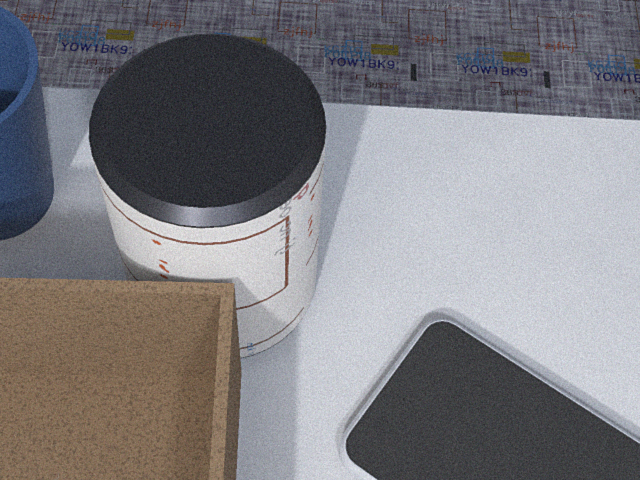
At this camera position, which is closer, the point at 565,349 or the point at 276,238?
the point at 276,238

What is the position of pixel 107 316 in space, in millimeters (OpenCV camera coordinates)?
(-71, 25, 336)

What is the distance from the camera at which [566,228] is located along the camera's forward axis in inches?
16.75

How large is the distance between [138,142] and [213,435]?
9.1 centimetres

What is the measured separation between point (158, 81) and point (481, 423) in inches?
6.72

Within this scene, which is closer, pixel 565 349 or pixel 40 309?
pixel 40 309

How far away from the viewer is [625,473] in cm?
36.6

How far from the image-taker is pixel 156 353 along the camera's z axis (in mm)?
363

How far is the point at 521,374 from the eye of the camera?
1.258 ft

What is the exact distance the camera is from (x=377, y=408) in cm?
37.5

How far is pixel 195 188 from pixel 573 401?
17.2 centimetres

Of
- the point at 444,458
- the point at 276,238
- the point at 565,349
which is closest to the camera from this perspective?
the point at 276,238

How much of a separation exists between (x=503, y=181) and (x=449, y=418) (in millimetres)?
115

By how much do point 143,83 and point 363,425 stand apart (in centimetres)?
14.8

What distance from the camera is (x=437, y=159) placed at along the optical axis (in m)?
0.440

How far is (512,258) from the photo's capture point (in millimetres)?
417

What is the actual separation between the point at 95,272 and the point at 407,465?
0.146 meters

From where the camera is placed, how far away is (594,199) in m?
0.433

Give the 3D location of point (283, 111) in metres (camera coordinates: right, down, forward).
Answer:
(-0.011, -0.040, 0.314)

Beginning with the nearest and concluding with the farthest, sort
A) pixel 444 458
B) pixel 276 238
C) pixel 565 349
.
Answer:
pixel 276 238, pixel 444 458, pixel 565 349

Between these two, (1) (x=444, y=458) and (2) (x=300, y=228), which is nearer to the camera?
(2) (x=300, y=228)

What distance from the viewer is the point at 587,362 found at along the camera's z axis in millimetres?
396

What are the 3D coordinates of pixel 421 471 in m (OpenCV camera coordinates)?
(0.037, 0.083, 0.363)
